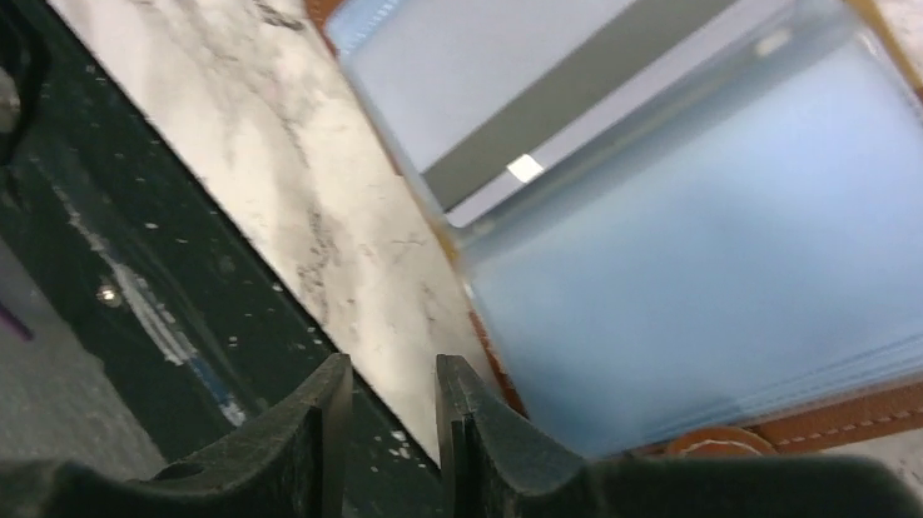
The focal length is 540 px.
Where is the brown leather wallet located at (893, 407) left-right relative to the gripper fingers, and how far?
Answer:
Right 0.10 metres.
